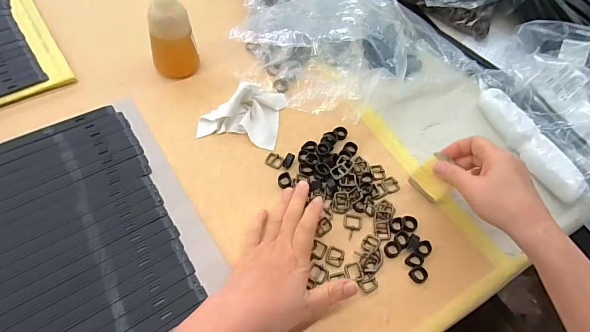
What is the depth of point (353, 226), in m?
0.44
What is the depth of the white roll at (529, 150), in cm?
51.6
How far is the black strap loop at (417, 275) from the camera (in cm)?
41.5
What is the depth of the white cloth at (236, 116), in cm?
50.1
